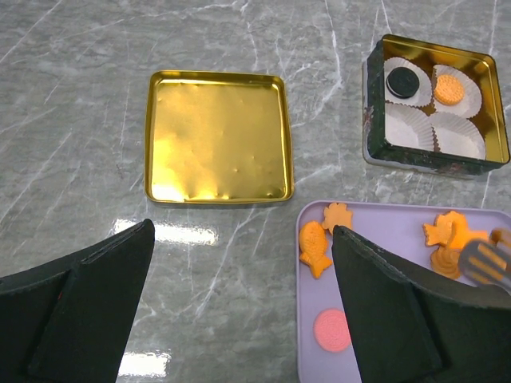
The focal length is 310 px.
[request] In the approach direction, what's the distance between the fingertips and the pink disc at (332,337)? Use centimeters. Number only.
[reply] 1.5
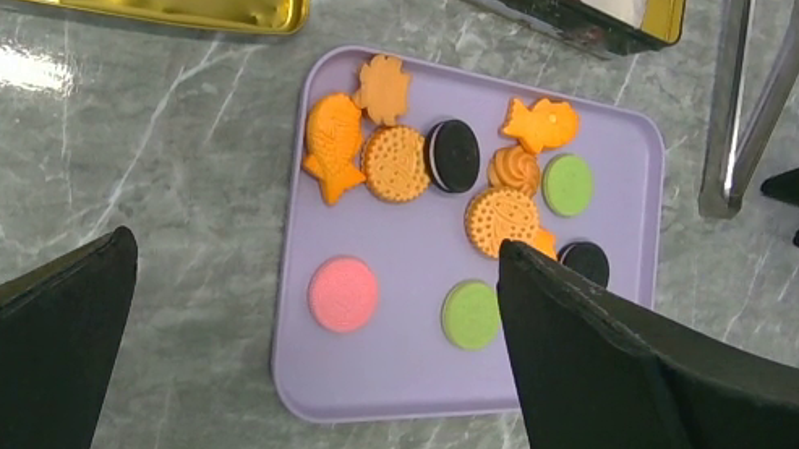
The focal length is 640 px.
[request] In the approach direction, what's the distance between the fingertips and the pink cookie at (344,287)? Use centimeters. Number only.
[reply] 10.6
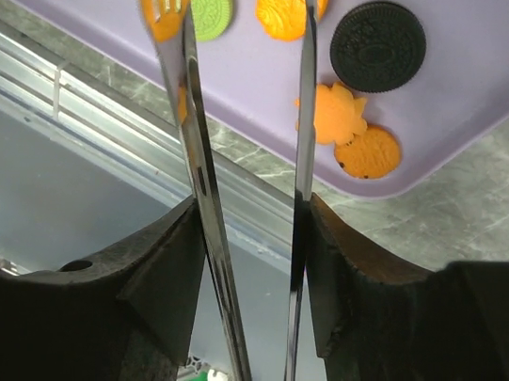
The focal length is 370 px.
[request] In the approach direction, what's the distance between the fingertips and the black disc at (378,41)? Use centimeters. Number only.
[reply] 7.4
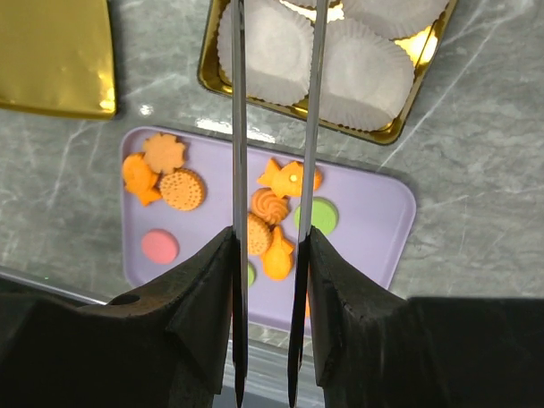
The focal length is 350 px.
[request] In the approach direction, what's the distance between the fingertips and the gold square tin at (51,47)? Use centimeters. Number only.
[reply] 24.5
